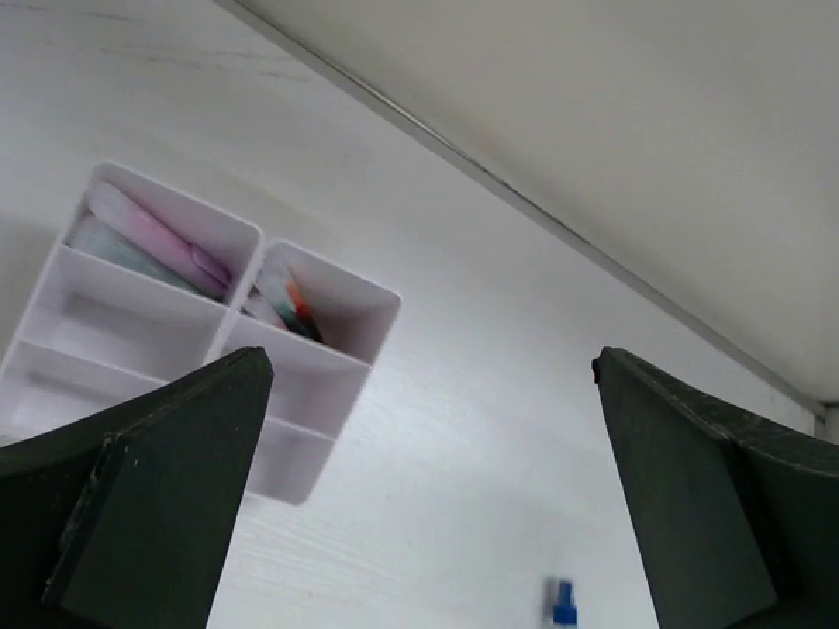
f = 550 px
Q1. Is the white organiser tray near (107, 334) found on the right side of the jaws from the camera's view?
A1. Nope

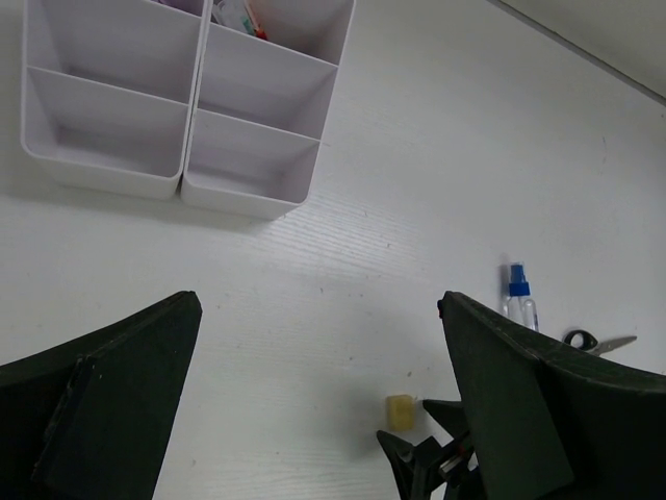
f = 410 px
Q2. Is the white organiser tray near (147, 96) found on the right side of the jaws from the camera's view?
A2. Nope

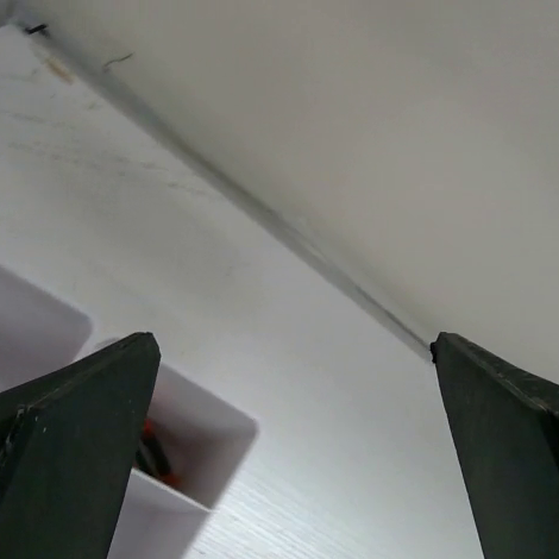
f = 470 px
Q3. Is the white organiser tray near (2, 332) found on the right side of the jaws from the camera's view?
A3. Nope

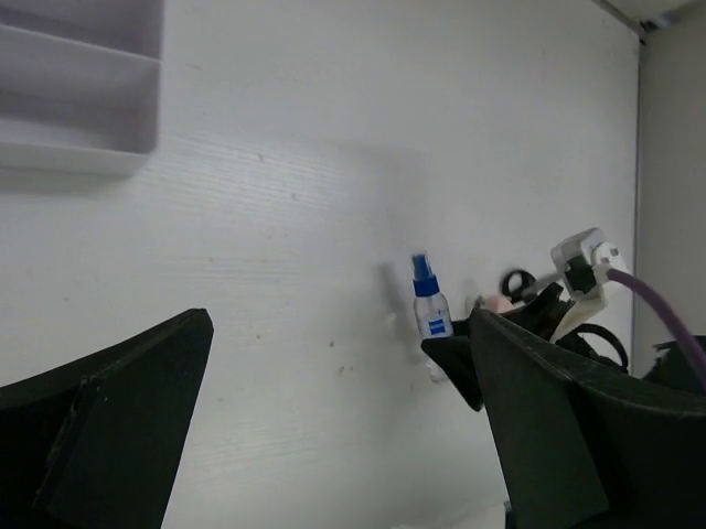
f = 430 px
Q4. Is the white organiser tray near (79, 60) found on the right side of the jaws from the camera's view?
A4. Nope

